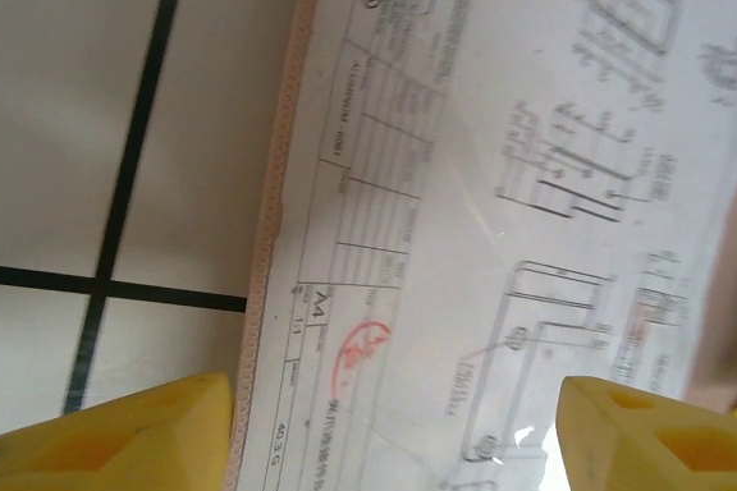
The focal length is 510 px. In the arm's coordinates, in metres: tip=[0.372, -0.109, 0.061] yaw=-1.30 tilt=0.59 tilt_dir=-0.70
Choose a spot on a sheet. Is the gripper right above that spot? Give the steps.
Sheet: pixel (535, 82)
Where the gripper would land: (302, 316)
Offset right in the picture ≈ 0.080 m
Offset up in the picture ≈ 0.067 m
Picture right, in the arm's axes = (cos(yaw), sin(yaw)) = (cos(-1.30), sin(-1.30)) = (0.267, -0.964)
Picture up, in the arm's axes = (-sin(yaw), cos(yaw)) = (0.964, 0.267)
Move = offset right * picture right + offset up * picture up = 0.080 * (0.267, -0.964) + 0.067 * (0.964, 0.267) = (0.086, -0.059) m
Target = tip + move = (0.372, -0.109) + (0.086, -0.059) = (0.458, -0.168) m
Distance to move = sqrt(0.086^2 + (-0.059)^2) = 0.104 m
Lined up (within 0.02 m)? 0.104 >= 0.02, so no
